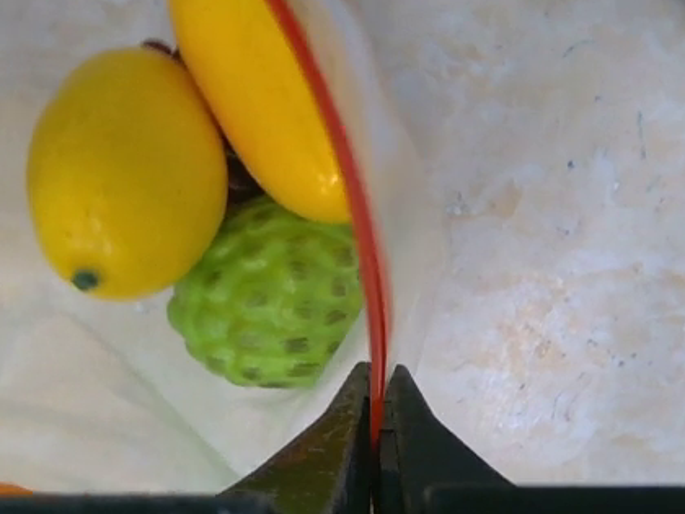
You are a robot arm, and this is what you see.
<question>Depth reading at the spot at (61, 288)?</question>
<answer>34.4 centimeters</answer>
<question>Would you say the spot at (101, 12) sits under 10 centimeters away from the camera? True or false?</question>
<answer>False</answer>
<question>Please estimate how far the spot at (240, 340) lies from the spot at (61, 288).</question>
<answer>16.0 centimeters</answer>
